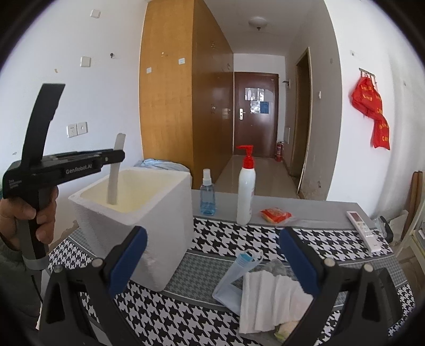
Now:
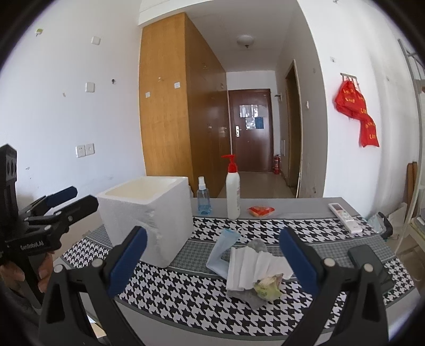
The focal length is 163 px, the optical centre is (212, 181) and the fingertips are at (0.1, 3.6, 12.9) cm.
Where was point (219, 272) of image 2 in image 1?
[229, 305]
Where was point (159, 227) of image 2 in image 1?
[152, 250]
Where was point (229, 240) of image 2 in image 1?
[245, 269]
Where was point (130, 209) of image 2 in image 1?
[111, 223]
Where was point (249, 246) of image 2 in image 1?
[266, 269]
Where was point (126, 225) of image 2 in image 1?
[107, 239]
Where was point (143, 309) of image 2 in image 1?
out of view
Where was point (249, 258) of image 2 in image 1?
[266, 286]
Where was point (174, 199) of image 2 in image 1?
[173, 202]
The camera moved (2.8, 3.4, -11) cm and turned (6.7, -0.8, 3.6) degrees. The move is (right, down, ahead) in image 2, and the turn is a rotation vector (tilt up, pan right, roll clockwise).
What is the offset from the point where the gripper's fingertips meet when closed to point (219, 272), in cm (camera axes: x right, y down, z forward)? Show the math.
Same point in image 1: (229, 305)
Lens distortion: too large to triangulate
Estimated depth ≈ 28.4 cm
Right of the camera ≈ 1.3 cm
Down from the camera ≈ 17.8 cm
Offset = (right, down, depth) − fingertips = (1.3, 17.8, 28.4) − (0.1, 3.6, 12.9) = (1.2, 14.2, 15.5) cm
Between the fingers? no
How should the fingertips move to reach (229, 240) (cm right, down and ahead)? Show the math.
Same point in image 1: (245, 269)
Lens distortion: too large to triangulate
Estimated depth ≈ 30.4 cm
Right of the camera ≈ 3.2 cm
Down from the camera ≈ 11.5 cm
Offset = (right, down, depth) − fingertips = (3.2, 11.5, 30.4) − (0.1, 3.6, 12.9) = (3.1, 7.9, 17.5) cm
Between the fingers? no
